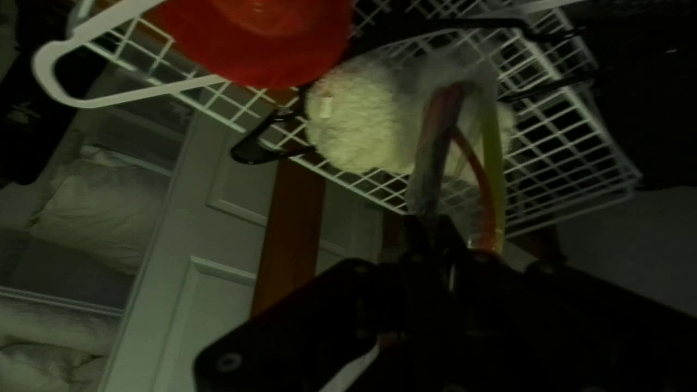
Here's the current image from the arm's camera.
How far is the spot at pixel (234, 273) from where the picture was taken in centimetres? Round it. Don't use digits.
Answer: one hundred forty centimetres
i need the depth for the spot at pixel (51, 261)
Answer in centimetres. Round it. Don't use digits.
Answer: one hundred fifty-nine centimetres
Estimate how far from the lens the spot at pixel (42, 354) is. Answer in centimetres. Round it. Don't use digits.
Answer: one hundred twenty-one centimetres
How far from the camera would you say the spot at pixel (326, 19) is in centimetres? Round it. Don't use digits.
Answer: twenty-five centimetres
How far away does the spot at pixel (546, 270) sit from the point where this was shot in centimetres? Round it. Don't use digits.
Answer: twelve centimetres
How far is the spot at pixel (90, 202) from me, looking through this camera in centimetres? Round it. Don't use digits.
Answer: one hundred forty-three centimetres
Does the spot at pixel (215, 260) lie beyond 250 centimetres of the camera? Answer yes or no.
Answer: no
